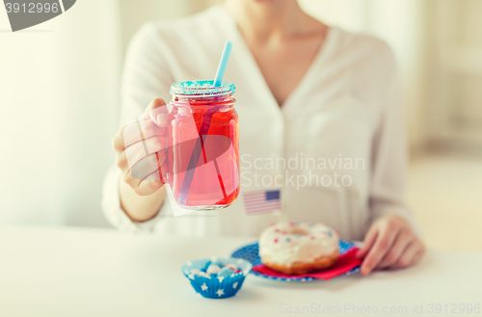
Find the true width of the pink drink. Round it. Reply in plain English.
I'd put it at 7 centimeters.

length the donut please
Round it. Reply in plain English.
Approximately 10 centimeters.

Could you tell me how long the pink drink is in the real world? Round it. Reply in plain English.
It measures roughly 12 centimeters.

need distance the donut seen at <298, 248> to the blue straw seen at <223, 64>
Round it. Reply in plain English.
Somewhere around 29 centimeters.

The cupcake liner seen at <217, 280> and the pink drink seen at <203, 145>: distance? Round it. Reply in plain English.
Close to 19 centimeters.

